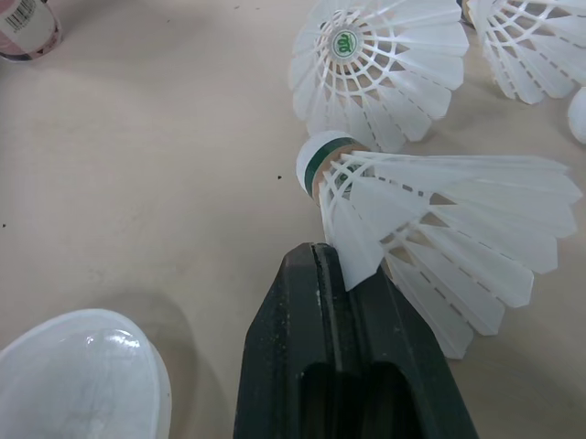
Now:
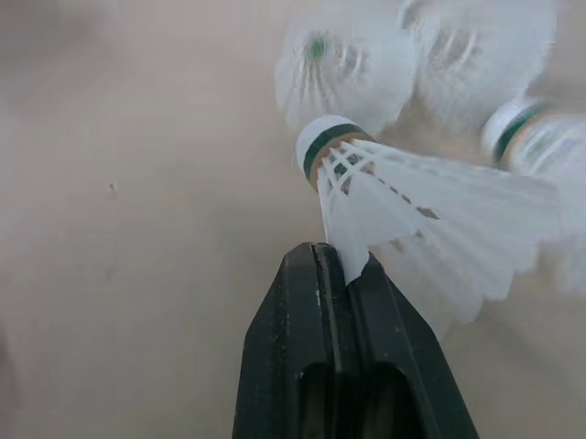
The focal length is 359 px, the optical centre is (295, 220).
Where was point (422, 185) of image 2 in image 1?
moved
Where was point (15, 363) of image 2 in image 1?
[215, 362]
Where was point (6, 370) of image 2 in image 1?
[207, 370]
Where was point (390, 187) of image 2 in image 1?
moved
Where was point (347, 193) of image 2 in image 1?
moved
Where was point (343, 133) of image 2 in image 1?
on the gripper
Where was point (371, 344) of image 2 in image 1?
on the gripper
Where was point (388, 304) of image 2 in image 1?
on the gripper
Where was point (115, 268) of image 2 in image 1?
hidden
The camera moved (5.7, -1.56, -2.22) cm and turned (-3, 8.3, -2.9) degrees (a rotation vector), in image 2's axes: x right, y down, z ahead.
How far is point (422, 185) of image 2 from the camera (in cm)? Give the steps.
In image 1: it moved, so can't triangulate
Depth by eye ≈ 9.0 cm
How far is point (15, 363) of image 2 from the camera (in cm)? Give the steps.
In image 1: (215, 362)
Lens distortion: small
Corrected for the turn = (215, 362) rotated by (3, -8.3, 2.9) degrees = (153, 341)
Parallax in x = 153 - 15 = 138 px
Pixels from centre = 153 - 295 = -142 px
Depth = (focal length × move right - pixels from centre × move ahead) / parallax = (359 × 5.7 - (-142) × (-2.22)) / 138 = (2046.3 - 315.24) / 138 = 1731.06 / 138 = 12.5 cm
